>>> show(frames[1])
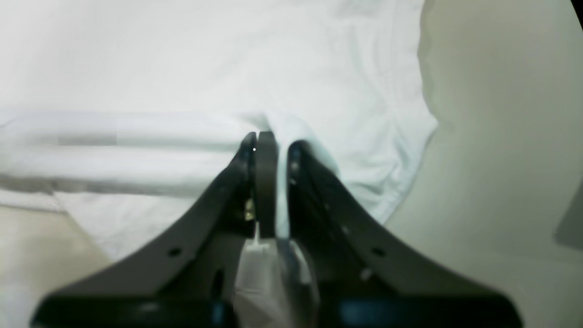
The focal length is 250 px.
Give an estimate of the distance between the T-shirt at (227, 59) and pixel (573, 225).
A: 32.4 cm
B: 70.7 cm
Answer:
A
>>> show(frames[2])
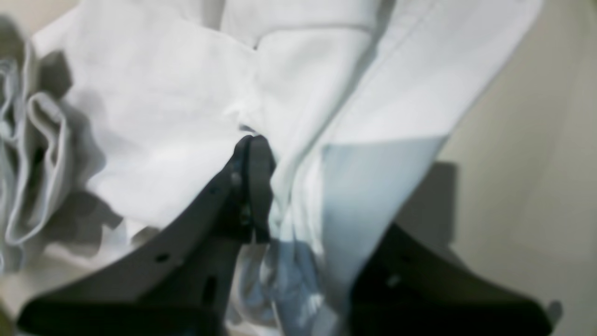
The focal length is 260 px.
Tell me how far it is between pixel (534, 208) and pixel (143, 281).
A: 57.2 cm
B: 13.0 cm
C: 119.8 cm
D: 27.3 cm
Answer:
B
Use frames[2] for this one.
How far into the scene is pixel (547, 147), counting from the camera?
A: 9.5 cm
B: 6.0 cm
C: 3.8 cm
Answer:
A
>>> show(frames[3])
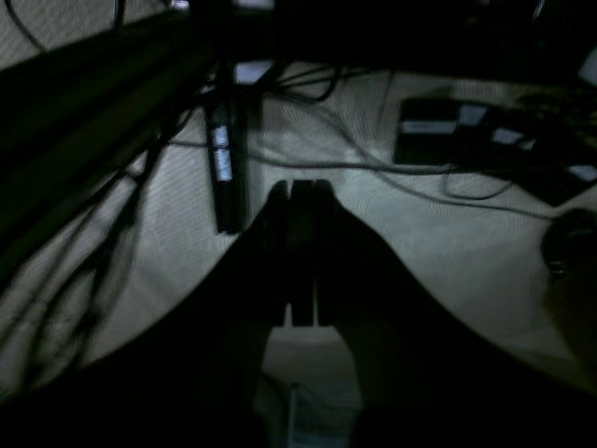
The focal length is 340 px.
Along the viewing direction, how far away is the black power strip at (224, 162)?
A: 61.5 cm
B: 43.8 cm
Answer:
A
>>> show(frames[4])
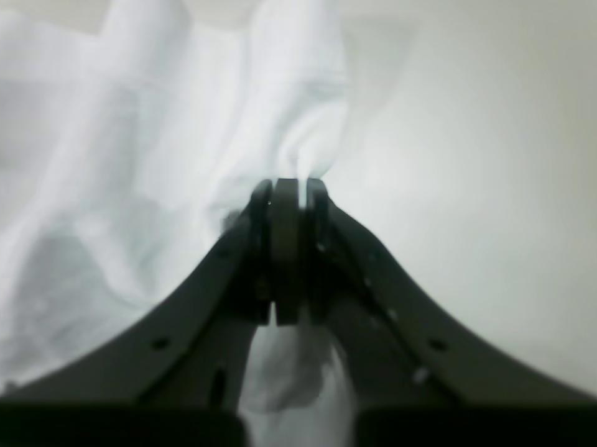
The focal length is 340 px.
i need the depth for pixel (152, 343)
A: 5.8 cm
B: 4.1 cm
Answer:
A
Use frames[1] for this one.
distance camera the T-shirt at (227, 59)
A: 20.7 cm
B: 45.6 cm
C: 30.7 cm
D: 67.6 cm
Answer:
A
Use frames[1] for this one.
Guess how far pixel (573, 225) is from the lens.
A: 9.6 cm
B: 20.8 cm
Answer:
B
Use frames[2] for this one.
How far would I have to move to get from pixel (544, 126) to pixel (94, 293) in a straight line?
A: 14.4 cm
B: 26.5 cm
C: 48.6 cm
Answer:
A
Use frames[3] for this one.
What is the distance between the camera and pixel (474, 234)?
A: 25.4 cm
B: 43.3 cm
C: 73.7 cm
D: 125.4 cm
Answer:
C
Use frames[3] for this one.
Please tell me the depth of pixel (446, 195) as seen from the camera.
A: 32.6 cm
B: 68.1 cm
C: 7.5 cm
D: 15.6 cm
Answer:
B
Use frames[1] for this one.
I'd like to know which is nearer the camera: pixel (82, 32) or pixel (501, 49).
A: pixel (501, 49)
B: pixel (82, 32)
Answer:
B
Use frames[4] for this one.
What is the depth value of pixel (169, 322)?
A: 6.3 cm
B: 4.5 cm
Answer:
A
